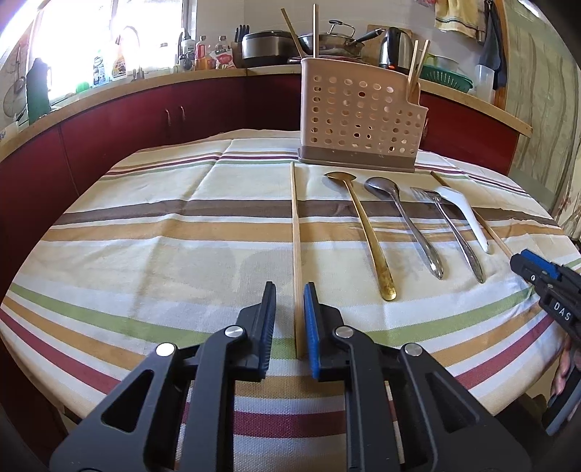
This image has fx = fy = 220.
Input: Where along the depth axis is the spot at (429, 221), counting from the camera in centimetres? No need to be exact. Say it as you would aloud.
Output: twenty centimetres
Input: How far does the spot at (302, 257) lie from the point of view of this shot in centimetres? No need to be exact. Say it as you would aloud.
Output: sixteen centimetres
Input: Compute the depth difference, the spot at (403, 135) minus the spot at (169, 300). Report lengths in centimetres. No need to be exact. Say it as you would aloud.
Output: fourteen centimetres
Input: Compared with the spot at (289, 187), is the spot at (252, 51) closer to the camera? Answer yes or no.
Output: no
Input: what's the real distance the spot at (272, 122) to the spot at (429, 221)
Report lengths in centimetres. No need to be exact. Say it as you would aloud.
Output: eighty-five centimetres
